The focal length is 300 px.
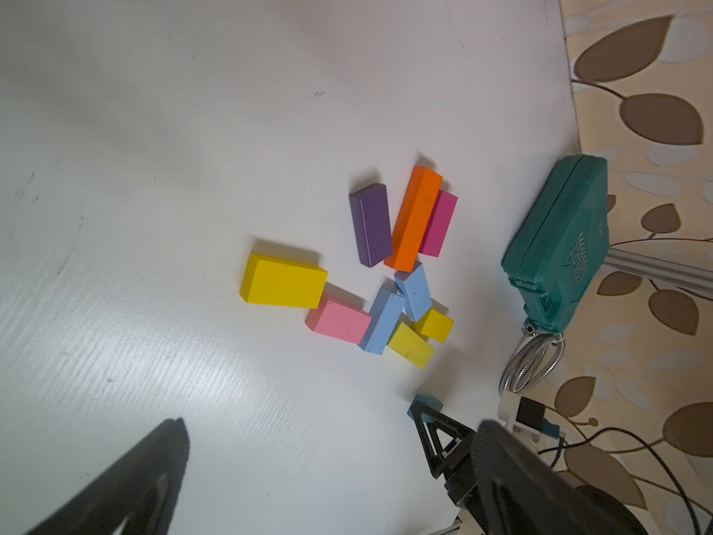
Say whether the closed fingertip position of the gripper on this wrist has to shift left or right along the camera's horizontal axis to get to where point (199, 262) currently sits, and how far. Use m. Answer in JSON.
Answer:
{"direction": "left", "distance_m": 0.091}

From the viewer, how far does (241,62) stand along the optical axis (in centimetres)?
16.2

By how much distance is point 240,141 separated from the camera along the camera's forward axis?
173 mm

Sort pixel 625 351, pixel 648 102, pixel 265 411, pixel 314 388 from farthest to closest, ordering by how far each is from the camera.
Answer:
1. pixel 625 351
2. pixel 648 102
3. pixel 314 388
4. pixel 265 411

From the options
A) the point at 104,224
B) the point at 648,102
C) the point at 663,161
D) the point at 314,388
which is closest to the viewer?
the point at 104,224

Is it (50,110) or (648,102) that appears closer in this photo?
(50,110)

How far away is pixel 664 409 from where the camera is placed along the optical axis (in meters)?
0.651

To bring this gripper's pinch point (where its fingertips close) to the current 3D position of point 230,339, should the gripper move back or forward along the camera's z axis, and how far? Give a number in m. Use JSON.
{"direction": "forward", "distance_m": 0.113}

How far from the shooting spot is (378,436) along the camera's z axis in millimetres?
381

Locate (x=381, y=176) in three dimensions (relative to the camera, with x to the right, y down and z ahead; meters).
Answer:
(0.020, -0.071, 0.253)

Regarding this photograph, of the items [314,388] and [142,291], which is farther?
[314,388]

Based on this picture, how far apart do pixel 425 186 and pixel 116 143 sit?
22.5 cm

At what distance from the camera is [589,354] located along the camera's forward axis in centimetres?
75.3

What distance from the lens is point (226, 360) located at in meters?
0.212

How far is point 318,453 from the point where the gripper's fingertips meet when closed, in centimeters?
25.9

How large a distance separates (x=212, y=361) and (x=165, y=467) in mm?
136

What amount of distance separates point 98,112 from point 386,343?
27.9 centimetres

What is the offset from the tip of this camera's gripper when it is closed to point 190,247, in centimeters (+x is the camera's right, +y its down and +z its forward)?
(-9.3, -6.2, 7.7)

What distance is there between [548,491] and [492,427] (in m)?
0.022

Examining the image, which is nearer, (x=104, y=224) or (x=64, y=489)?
(x=104, y=224)

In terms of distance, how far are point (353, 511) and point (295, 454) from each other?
181 mm

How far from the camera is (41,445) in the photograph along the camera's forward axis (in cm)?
15.3

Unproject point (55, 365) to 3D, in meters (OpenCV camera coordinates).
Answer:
(-0.162, 0.050, 0.147)

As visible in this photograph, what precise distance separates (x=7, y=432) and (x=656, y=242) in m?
0.967

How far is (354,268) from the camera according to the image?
0.265 metres

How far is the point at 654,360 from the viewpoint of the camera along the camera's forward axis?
68.5 centimetres

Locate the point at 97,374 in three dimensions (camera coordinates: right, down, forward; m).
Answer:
(-0.151, 0.058, 0.161)
